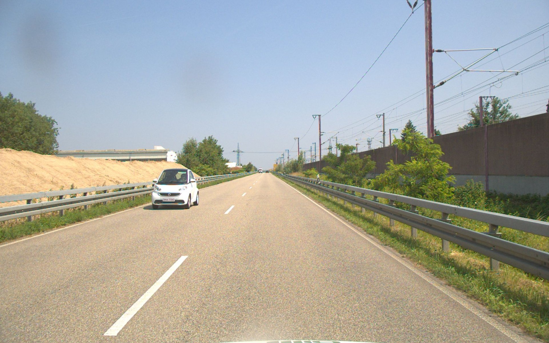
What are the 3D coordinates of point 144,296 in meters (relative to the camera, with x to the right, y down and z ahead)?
(-1.56, 1.43, 5.58)

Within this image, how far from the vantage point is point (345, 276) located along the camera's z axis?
6779 millimetres

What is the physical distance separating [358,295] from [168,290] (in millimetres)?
2419

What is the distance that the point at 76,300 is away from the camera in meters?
5.48

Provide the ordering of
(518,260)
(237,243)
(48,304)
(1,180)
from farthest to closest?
(1,180), (237,243), (518,260), (48,304)

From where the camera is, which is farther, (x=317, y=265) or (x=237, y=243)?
(x=237, y=243)

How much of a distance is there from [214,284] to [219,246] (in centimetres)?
319

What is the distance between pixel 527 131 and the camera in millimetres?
18129

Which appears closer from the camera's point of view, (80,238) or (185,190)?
(80,238)

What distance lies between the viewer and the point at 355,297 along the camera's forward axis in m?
5.71

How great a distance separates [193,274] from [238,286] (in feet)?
3.26

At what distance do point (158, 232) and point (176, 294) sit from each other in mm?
5835

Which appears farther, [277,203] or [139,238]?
[277,203]

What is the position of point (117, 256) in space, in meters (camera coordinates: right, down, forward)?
(-2.82, 1.45, 8.35)

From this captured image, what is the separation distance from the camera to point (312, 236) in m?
10.8

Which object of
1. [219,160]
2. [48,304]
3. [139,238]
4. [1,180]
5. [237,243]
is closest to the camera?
[48,304]

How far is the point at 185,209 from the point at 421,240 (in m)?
10.8

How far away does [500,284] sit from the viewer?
5.79m

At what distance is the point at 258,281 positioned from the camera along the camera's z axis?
21.1 feet

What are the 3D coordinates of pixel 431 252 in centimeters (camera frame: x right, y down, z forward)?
(283, 140, 831)

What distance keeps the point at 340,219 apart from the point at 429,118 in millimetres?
16462

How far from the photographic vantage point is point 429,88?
28732 mm

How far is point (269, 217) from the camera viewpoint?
15.0 meters
